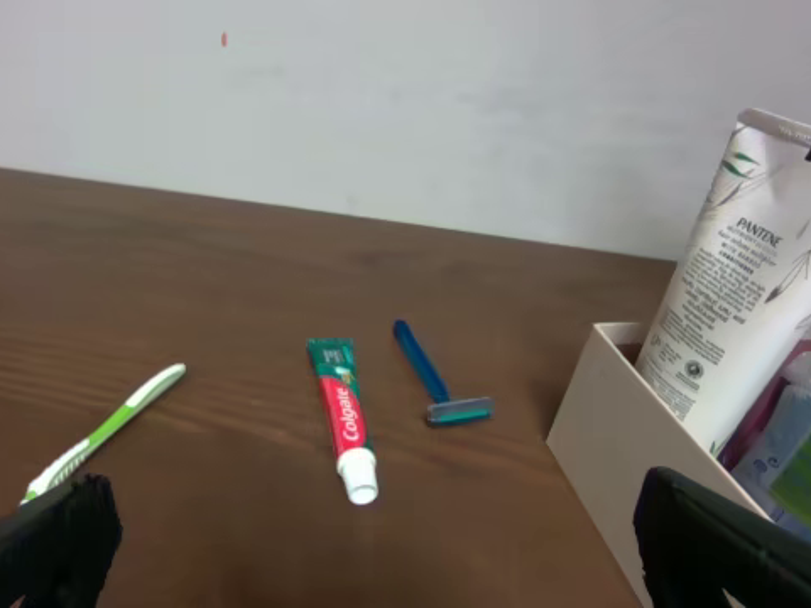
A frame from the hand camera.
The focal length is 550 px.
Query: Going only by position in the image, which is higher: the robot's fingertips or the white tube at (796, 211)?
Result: the white tube at (796, 211)
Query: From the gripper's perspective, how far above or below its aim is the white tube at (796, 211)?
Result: 1.2 cm up
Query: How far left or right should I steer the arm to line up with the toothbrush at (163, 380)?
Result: 12.8 cm left
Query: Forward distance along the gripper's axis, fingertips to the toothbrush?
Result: 22.1 cm
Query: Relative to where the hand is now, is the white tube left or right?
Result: right
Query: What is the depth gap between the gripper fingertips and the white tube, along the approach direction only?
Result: 13.4 cm
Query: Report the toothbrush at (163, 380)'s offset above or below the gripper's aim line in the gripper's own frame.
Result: 12.4 cm down
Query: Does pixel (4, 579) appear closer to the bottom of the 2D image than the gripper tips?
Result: yes
